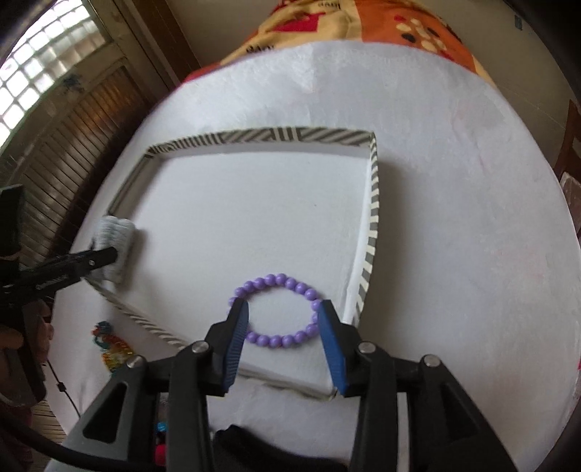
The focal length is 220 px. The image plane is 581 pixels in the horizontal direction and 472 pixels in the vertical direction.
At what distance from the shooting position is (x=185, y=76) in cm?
53.0

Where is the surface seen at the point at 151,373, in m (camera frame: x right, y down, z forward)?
(-0.050, 0.048, 0.065)

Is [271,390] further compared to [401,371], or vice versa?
[271,390]

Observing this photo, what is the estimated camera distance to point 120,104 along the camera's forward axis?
397 millimetres

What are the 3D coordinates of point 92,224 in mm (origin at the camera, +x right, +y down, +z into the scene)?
(-358, -45, 307)

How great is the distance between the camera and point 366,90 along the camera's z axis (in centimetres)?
21.8

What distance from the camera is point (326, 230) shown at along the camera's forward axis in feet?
0.616

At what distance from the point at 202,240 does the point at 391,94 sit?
293 millimetres

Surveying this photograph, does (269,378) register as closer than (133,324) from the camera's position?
Yes

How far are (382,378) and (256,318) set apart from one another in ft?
0.399

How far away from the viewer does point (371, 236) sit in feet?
0.472

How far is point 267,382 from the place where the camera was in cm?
11.9

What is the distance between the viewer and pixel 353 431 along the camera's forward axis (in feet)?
0.376

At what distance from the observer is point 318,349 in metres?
0.148

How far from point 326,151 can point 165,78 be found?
0.672 m

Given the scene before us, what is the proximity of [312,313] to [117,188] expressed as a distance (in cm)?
40.4

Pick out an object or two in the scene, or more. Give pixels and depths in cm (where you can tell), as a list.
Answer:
- purple bead bracelet [279, 312]
- fluffy light-blue scrunchie [116, 232]: 21.5 cm

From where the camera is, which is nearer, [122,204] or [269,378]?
[269,378]
